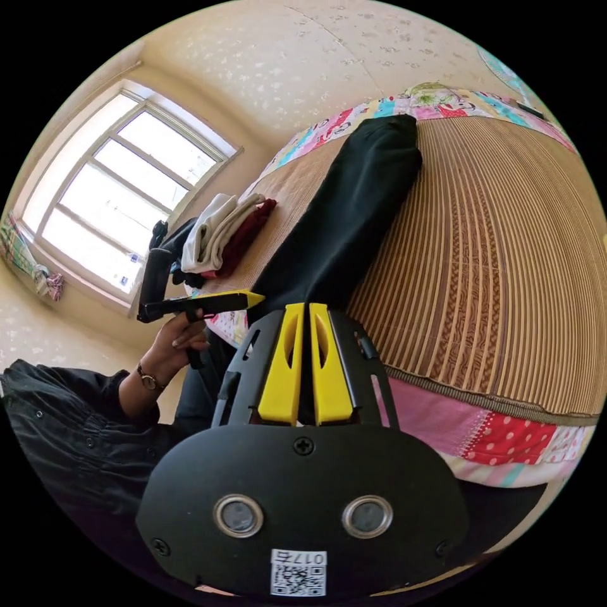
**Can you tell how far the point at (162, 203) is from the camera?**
1028 millimetres

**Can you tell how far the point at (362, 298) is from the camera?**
202 millimetres

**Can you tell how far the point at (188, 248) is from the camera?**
435 millimetres

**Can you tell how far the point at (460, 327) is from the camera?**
123 millimetres

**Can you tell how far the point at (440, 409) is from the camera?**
110 millimetres

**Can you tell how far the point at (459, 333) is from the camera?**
122 millimetres

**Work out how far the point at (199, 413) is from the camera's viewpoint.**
306 millimetres

